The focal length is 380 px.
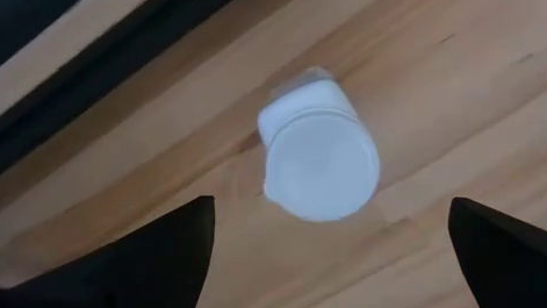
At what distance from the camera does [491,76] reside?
189 millimetres

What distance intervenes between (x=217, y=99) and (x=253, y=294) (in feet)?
0.420

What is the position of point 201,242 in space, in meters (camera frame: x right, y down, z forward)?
(-0.018, 0.022, 0.095)

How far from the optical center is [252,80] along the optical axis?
0.200 meters

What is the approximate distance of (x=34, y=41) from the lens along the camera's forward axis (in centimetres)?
19.7

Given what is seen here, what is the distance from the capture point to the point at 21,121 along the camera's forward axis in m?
0.199

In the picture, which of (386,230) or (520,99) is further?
(386,230)

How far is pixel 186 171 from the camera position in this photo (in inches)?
8.67

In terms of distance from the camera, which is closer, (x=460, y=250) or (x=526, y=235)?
(x=526, y=235)

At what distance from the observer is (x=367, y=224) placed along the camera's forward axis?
0.223m

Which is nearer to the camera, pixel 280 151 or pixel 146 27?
pixel 280 151

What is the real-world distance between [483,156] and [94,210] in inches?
9.04

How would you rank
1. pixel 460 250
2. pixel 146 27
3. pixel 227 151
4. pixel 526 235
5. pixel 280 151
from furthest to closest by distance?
pixel 227 151
pixel 146 27
pixel 280 151
pixel 460 250
pixel 526 235

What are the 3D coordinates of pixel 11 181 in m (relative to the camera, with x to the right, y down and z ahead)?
(-0.152, 0.016, 0.230)

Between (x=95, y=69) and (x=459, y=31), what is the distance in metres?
0.182

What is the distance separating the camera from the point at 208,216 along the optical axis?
10.0 cm

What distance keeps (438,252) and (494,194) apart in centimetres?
4.9

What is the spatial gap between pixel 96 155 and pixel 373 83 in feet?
0.521

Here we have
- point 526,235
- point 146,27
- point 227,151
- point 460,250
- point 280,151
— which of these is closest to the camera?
point 526,235

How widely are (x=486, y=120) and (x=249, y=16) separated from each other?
13.9cm

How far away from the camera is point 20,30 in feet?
1.741

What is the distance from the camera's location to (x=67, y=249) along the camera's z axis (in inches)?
9.56

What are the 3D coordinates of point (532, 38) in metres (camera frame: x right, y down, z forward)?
(0.134, -0.060, 0.182)
